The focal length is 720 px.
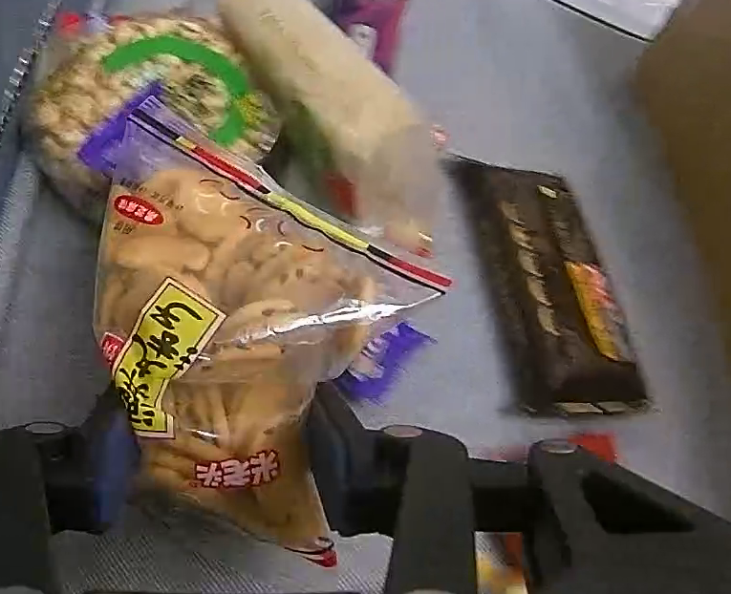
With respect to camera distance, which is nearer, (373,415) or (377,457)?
(377,457)

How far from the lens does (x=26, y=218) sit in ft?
0.713

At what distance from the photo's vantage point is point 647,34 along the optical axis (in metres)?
0.412

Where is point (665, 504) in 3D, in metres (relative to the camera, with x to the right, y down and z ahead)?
(0.038, 0.026, 0.081)

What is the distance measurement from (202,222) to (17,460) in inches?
2.78

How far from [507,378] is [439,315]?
0.032 m

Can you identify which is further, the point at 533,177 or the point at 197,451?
the point at 533,177

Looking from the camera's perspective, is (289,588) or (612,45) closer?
(289,588)

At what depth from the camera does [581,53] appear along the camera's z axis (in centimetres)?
37.1

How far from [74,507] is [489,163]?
0.785 ft

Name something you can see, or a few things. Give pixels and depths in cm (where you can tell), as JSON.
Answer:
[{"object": "round rice cake pack", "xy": [142, 96]}, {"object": "white roll pack", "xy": [333, 96], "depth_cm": 21.7}, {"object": "dark chocolate bar", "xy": [558, 292], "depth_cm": 24.7}]

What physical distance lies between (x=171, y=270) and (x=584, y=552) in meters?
0.097

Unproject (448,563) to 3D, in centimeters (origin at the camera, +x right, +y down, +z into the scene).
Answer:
(1.0, 2.8, 7.2)

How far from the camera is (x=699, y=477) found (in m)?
0.238

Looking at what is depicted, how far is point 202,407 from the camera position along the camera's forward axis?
0.130 m

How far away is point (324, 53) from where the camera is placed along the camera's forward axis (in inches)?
8.87

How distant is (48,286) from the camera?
0.210 m

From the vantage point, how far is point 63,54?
0.732ft
